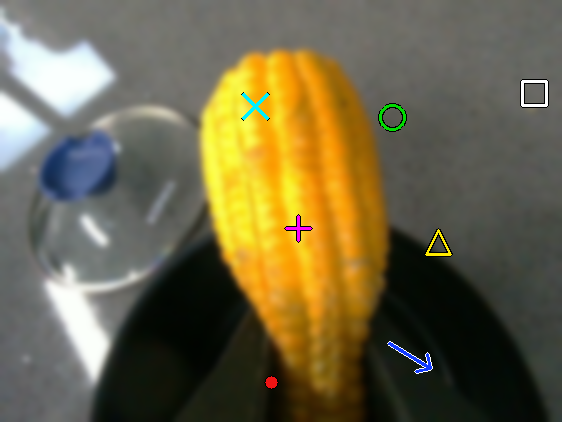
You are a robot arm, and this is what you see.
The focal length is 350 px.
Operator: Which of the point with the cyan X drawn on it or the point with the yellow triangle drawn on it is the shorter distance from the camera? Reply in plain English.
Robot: Of the point with the cyan X drawn on it and the point with the yellow triangle drawn on it, the one in front from the camera's view is the point with the cyan X drawn on it.
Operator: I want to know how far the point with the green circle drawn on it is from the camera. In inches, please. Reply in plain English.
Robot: The estimated depth of the point with the green circle drawn on it from the camera is 10.7 inches.
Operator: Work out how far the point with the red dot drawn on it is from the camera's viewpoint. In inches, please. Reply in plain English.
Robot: The range from the camera to the point with the red dot drawn on it is 3.1 inches.
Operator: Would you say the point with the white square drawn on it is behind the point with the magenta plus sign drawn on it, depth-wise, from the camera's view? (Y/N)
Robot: Y
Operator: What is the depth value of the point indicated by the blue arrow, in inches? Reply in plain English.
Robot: The point indicated by the blue arrow has a depth from the camera of 2.6 inches.
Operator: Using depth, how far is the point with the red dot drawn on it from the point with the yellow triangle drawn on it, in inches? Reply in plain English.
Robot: The segment joining the point with the red dot drawn on it and the point with the yellow triangle drawn on it has a length of 7.1 inches.
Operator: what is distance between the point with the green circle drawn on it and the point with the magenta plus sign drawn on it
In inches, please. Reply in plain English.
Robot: As the crow flies, the point with the green circle drawn on it to the point with the magenta plus sign drawn on it is 8.9 inches.
